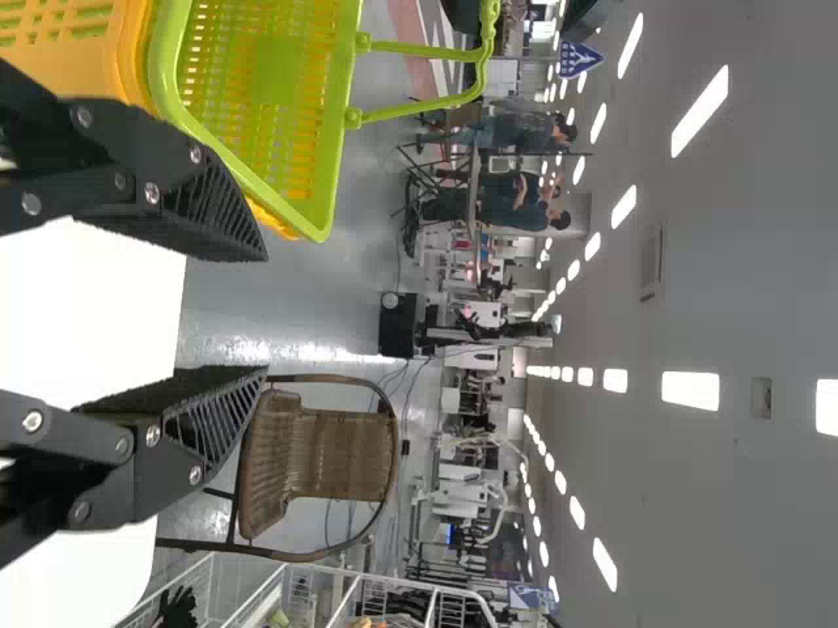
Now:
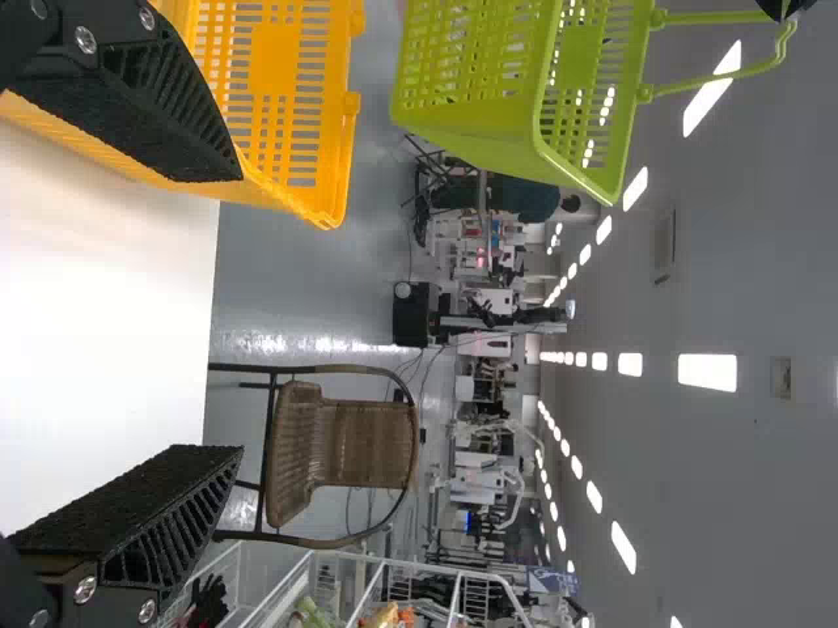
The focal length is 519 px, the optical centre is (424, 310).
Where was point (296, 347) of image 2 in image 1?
[279, 355]
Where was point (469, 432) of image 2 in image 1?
[453, 444]
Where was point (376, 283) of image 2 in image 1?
[364, 293]
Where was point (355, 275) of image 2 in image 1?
[342, 284]
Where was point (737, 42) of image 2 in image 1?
[725, 66]
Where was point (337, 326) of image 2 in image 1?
[322, 335]
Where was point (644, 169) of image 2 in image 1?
[633, 187]
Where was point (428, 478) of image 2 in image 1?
[411, 490]
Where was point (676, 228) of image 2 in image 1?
[663, 247]
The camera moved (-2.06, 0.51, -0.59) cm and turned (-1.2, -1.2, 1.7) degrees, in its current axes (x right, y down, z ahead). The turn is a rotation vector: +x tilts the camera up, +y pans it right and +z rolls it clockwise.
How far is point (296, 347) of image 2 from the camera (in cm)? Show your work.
Same point in image 1: (279, 355)
Lens distortion: small
With the camera's turn undone = (279, 355) rotated by (1.2, 1.2, -1.7) degrees = (292, 348)
Disparity in x = 292 − 296 = -4 px, too small to triangulate
Depth by eye ≈ 259.9 cm
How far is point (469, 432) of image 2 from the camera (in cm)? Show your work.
Same point in image 1: (453, 444)
Lens distortion: small
With the camera's turn undone = (453, 444) rotated by (1.2, 1.2, -1.7) degrees = (468, 432)
Disparity in x = 468 − 469 = -1 px, too small to triangulate
Depth by eye ≈ 832.2 cm
